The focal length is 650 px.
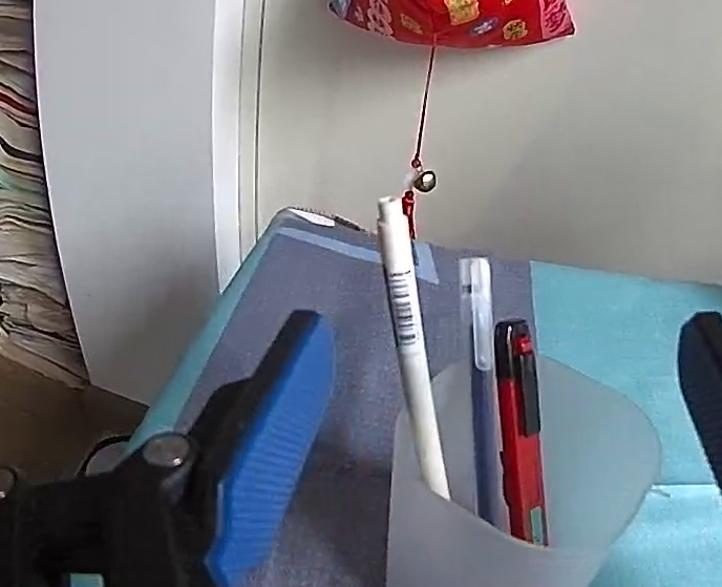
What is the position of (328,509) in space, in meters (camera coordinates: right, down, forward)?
(-0.017, 0.090, 0.259)

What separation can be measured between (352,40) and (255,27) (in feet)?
0.33

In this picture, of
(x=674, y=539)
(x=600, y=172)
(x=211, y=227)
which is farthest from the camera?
(x=211, y=227)

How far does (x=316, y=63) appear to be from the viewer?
0.59 metres

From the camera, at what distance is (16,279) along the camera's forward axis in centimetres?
91.2

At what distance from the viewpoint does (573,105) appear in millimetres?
554

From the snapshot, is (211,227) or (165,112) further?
(211,227)

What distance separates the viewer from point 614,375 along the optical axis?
332mm

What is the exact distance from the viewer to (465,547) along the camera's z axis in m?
0.16

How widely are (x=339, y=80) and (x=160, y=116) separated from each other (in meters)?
0.18

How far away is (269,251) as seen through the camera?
1.336 feet

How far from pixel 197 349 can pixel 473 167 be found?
380mm

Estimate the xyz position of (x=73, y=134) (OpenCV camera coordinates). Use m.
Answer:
(-0.324, -0.154, 0.647)

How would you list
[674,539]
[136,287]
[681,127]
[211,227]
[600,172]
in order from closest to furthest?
[674,539] < [681,127] < [600,172] < [211,227] < [136,287]

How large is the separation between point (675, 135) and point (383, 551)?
0.49m

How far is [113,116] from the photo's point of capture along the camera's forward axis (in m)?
0.62

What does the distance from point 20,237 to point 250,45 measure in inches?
20.40

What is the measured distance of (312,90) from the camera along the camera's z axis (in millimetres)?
614

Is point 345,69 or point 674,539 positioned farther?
point 345,69

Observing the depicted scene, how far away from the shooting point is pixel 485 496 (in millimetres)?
195

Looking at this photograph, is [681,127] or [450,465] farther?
[681,127]

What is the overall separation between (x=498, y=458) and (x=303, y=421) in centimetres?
10.4

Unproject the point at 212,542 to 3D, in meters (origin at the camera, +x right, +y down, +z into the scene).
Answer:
(-0.020, 0.032, 0.077)
